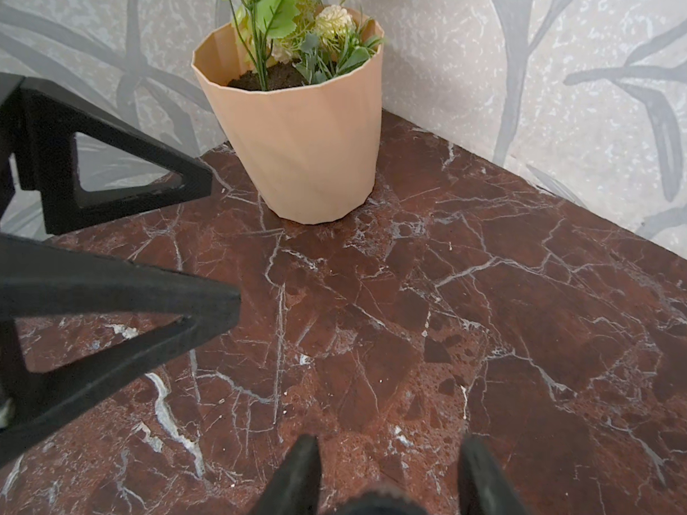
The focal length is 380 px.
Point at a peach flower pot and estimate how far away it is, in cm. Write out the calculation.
Location: (303, 134)
Edge pixels: (216, 116), (379, 140)
Span in pixels = √((379 − 216)² + (140 − 116)²) = 165 px
True span ≈ 17.0 cm
Distance from the camera = focal length × true span ÷ span in pixels = 380 × 17.0 ÷ 165 = 39.2 cm
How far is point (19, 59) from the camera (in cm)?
44.3
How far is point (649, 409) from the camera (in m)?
0.326
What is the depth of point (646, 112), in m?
0.399
